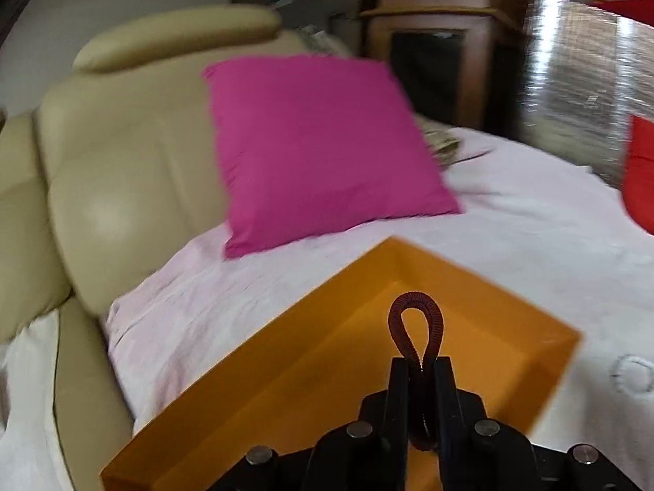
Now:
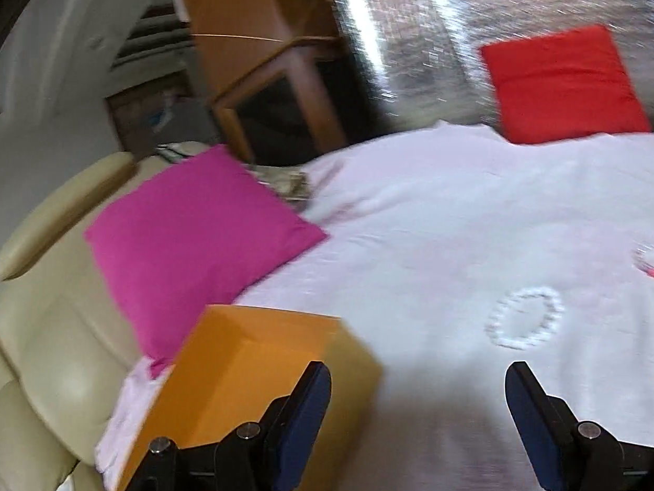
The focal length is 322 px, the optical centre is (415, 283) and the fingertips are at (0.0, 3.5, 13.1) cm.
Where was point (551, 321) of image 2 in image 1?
[653, 389]
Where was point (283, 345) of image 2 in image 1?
[459, 312]
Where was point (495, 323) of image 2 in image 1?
[618, 373]
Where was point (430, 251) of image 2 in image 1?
[572, 285]
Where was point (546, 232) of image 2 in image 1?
out of view
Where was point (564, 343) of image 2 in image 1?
out of view
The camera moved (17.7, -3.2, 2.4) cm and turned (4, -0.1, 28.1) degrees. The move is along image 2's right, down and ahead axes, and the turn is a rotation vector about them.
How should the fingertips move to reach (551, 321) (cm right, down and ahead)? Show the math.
Match in image 1: (653, 389)
Lens distortion: too large to triangulate
Depth by eye ≈ 23.3 cm
Right of the camera ≈ 10.5 cm
Down from the camera ≈ 2.9 cm
Offset = (right, down, depth) - fingertips = (10.5, 2.9, 23.3) - (0.0, 3.5, 13.1) = (10.5, -0.6, 10.2) cm
Between the fingers? no
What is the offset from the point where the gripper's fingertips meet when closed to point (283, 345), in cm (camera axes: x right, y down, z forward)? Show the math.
Match in image 1: (459, 312)
Lens distortion: small
With the camera's turn undone = (459, 312) rotated by (-4, 0.1, -28.1) degrees = (474, 309)
Disparity in x = 474 - 283 = 191 px
Pixels from centre = 474 - 415 = 59 px
Depth = (focal length · move right - pixels from centre · move ahead) / disparity = (322 · 17.7 - 59 · 2.4) / 191 = (5699.4 - 141.6) / 191 = 5557.8 / 191 = 29.1 cm
Right of the camera ≈ -12.8 cm
Down from the camera ≈ 6.0 cm
Offset = (right, down, depth) - fingertips = (-12.8, 6.0, 29.1) - (0.0, 3.5, 13.1) = (-12.8, 2.5, 16.0) cm
Between the fingers? no
